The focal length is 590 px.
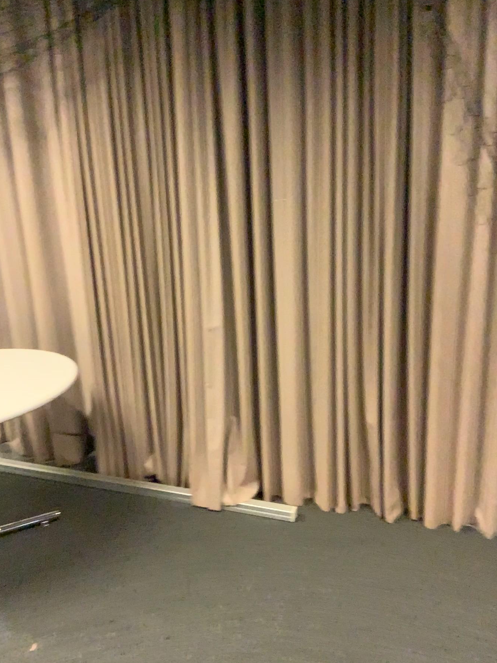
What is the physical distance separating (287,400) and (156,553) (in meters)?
0.84

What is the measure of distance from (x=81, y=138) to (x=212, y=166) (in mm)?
641

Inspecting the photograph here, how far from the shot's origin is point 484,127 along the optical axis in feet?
6.84

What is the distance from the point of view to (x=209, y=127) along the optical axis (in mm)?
2402

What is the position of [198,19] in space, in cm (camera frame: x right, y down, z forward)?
(-20, -124, 232)

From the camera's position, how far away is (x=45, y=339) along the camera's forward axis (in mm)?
3097

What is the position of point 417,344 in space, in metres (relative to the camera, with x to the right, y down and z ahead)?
(0.69, 0.05, 2.42)

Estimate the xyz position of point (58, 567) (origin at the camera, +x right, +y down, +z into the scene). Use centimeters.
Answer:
(-76, 94, 238)

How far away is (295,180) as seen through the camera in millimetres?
2382

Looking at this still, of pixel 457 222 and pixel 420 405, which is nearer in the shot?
pixel 457 222

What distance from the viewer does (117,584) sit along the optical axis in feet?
7.45

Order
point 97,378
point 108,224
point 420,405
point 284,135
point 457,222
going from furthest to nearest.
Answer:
1. point 97,378
2. point 108,224
3. point 420,405
4. point 284,135
5. point 457,222

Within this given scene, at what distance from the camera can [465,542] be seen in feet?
7.92

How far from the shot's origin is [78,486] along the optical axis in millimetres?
2959

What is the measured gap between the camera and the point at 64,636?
79.8 inches

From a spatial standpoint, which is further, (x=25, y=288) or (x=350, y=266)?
(x=25, y=288)

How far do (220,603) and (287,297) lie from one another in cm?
122

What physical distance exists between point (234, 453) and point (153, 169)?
52.3 inches

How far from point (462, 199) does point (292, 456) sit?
1322mm

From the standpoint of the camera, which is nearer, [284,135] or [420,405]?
[284,135]

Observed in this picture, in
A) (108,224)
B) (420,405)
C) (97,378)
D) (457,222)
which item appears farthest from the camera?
(97,378)

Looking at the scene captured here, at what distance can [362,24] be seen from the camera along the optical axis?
2130mm

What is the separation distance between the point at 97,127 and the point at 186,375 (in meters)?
1.15
